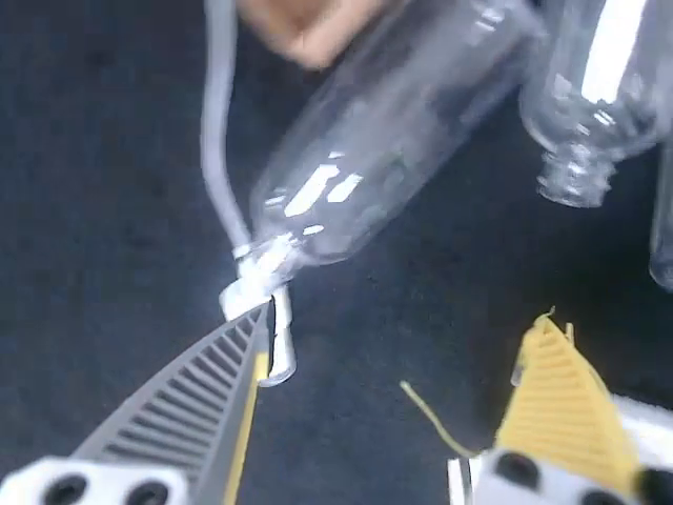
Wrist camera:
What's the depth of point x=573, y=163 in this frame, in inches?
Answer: Roughly 6.6 inches.
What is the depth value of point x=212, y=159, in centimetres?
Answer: Close to 18.5 centimetres.
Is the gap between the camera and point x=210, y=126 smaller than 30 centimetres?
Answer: yes
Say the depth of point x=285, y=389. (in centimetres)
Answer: It's roughly 21.9 centimetres from the lens.
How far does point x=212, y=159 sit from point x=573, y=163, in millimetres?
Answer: 132 millimetres or so.
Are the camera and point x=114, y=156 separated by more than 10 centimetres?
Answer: yes
